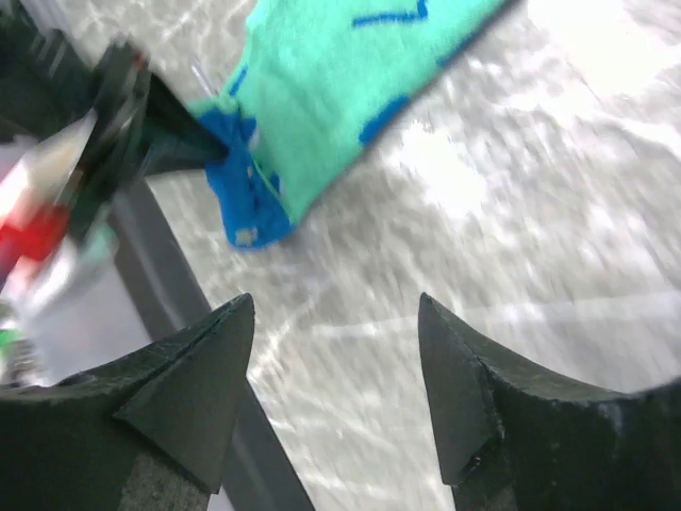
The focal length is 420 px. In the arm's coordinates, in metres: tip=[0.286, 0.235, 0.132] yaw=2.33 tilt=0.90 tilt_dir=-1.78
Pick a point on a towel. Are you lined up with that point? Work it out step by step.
Towel: at (327, 69)
Going straight down, the gripper lands at: (462, 255)
Gap right in the image ≈ -0.095 m
Gap up in the image ≈ 0.115 m
Image right, in the arm's axes = (cos(yaw), sin(yaw)) = (cos(2.33), sin(2.33)) = (-0.688, 0.725)
Image up, in the arm's axes = (-sin(yaw), cos(yaw)) = (-0.725, -0.688)
Move = gap right × image right + gap up × image up = -0.095 × (-0.688, 0.725) + 0.115 × (-0.725, -0.688) = (-0.018, -0.148) m
Goal = tip + move = (0.286, 0.235) + (-0.018, -0.148) = (0.268, 0.087) m
Length of the move = √((-0.018)² + (-0.148)²) = 0.149 m
Lined up (within 0.02 m)? 0.149 ≥ 0.02, so no
